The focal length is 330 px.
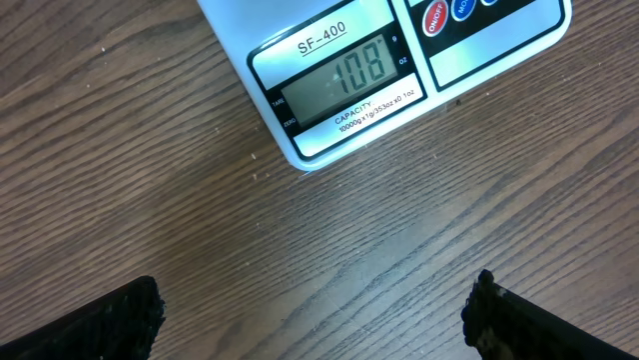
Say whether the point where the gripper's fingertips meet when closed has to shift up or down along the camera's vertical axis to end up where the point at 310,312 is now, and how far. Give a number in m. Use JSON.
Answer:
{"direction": "down", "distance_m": 0.045}

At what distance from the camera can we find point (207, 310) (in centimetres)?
19.0

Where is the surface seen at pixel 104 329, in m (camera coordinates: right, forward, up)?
(-0.049, 0.072, -0.033)

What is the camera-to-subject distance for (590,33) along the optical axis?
0.168 m

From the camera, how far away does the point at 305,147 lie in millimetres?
156

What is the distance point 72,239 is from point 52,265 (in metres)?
0.020

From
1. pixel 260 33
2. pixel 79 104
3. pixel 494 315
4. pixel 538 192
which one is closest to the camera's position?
pixel 494 315

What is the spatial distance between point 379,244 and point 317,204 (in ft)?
0.145

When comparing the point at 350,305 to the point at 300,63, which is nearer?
the point at 300,63

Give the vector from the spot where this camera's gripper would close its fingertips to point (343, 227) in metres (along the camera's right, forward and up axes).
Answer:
(0.014, 0.089, 0.007)

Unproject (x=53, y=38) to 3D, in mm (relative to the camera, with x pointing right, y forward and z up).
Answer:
(-126, 151, 67)

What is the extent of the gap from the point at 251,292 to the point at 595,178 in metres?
0.212

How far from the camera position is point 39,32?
15.0 centimetres

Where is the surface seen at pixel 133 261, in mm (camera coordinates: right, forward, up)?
(-104, 179, -45)

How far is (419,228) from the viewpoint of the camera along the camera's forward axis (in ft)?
0.615

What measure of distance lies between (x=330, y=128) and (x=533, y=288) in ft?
0.546

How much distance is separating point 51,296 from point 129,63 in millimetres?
138

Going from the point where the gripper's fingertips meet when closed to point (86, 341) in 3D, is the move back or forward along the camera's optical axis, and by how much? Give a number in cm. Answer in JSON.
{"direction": "back", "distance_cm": 2.8}

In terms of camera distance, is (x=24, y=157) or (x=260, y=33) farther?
(x=24, y=157)

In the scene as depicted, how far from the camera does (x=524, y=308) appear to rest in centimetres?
7.5

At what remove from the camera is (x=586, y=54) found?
17.1 centimetres

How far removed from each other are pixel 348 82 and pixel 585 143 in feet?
0.473

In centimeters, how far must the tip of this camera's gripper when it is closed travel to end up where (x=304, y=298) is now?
10.4

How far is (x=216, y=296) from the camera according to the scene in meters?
0.188

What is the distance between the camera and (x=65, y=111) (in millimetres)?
159

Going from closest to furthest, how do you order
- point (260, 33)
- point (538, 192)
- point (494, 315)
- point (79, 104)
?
1. point (494, 315)
2. point (260, 33)
3. point (79, 104)
4. point (538, 192)

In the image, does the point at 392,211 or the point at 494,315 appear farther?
the point at 392,211
